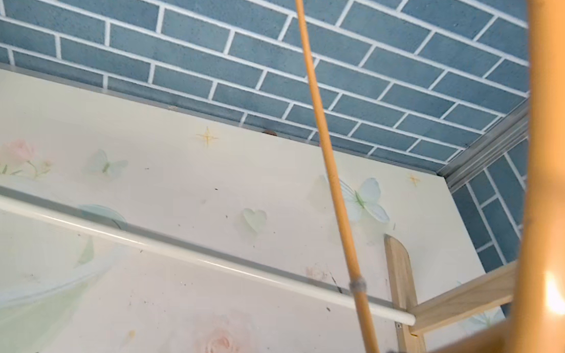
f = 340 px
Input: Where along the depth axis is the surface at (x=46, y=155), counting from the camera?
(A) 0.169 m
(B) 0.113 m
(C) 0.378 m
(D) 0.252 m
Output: (C) 0.378 m
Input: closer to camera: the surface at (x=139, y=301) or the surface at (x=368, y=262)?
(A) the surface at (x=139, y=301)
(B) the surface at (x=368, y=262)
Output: (A) the surface at (x=139, y=301)
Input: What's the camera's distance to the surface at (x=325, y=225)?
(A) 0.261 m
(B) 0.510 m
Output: (B) 0.510 m
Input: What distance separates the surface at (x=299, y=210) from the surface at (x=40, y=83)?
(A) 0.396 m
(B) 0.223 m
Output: (A) 0.396 m
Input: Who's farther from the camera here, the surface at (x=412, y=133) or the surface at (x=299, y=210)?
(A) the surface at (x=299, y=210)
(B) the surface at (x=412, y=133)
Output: (B) the surface at (x=412, y=133)
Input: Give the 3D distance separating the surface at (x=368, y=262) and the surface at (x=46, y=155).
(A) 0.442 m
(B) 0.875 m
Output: (A) 0.442 m
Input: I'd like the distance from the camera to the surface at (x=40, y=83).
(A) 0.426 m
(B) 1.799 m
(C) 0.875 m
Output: (A) 0.426 m
